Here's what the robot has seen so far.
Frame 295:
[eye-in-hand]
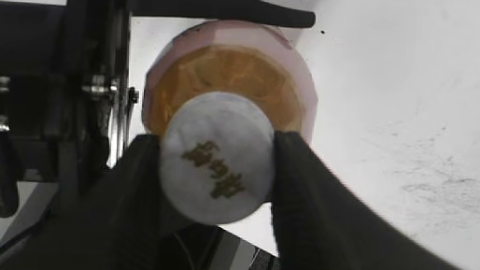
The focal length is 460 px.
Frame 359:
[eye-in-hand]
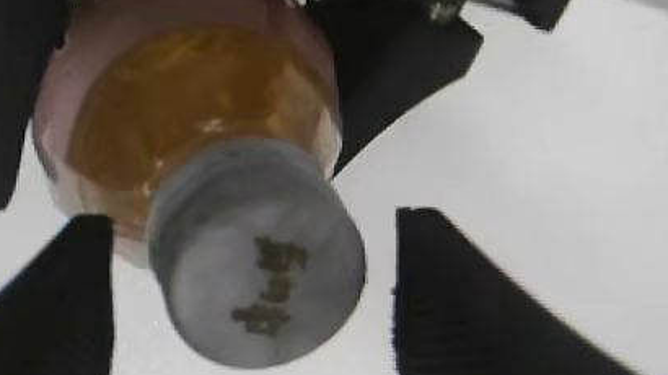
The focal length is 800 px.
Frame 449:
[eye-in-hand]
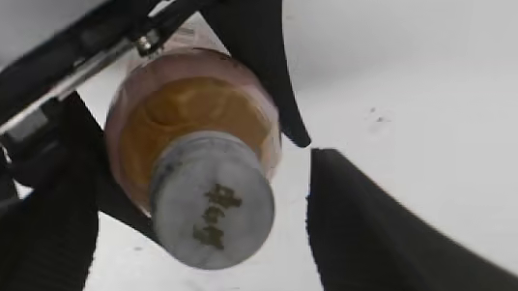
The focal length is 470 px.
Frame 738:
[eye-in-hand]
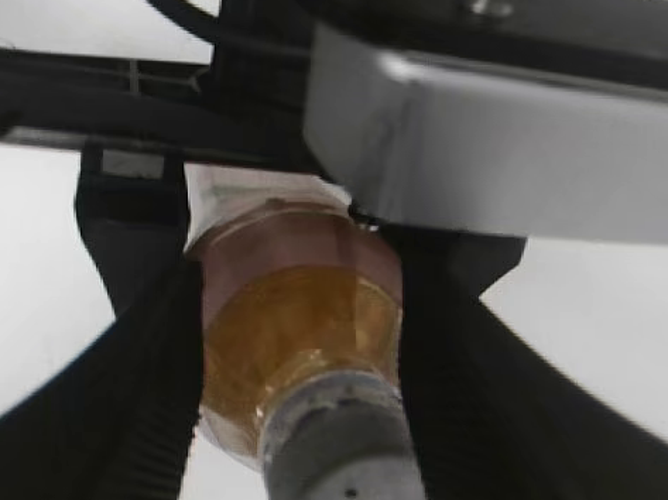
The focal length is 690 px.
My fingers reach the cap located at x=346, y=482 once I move 0.005 metres to the right, 0.014 metres down and 0.023 metres back.
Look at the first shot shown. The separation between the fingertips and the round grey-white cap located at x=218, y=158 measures 0.016 metres.
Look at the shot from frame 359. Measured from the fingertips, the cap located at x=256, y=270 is 0.016 metres away.
